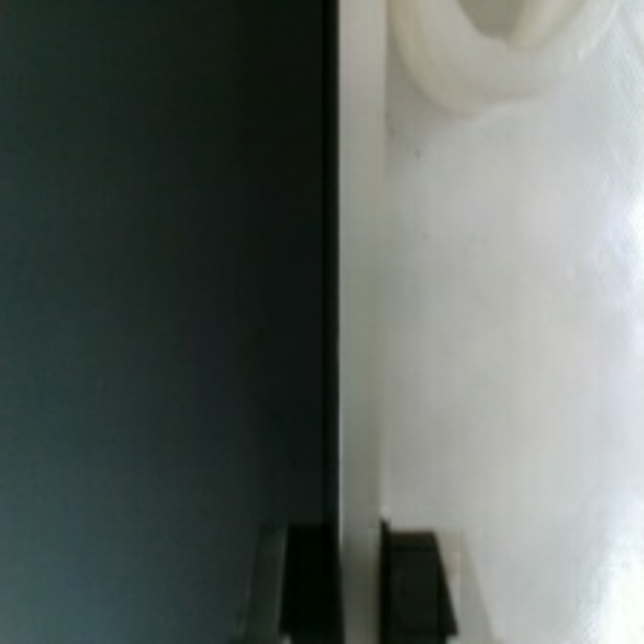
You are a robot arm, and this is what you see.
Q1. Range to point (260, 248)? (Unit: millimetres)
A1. approximately 104 mm

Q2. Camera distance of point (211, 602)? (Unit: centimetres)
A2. approximately 11.4 cm

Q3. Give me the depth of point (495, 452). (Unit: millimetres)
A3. approximately 117 mm

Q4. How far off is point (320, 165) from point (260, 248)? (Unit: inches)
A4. approximately 0.7 in

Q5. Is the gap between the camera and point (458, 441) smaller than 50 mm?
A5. no

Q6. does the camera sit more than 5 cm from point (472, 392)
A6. yes

